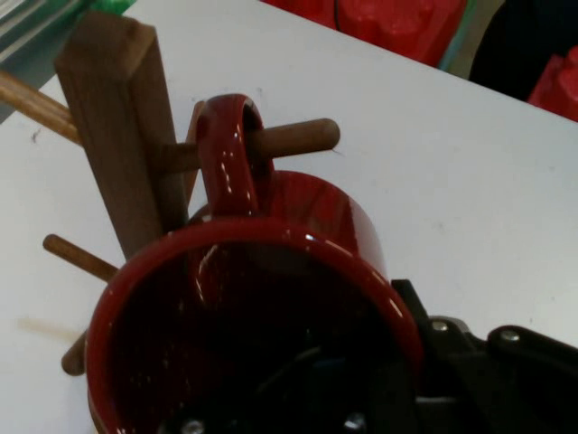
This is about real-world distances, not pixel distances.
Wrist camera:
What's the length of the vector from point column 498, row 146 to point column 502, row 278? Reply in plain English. Point column 498, row 146 and point column 502, row 278 sit about 152 millimetres from each other.
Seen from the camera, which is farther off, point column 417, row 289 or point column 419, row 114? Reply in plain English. Of point column 417, row 289 and point column 419, row 114, the one sitting further away is point column 419, row 114.
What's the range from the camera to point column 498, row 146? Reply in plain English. Measured from the camera, point column 498, row 146 is 559 millimetres away.
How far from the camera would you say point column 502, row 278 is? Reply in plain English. Along the camera's viewing axis, point column 502, row 278 is 477 millimetres out.
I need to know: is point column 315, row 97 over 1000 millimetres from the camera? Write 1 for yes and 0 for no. 0
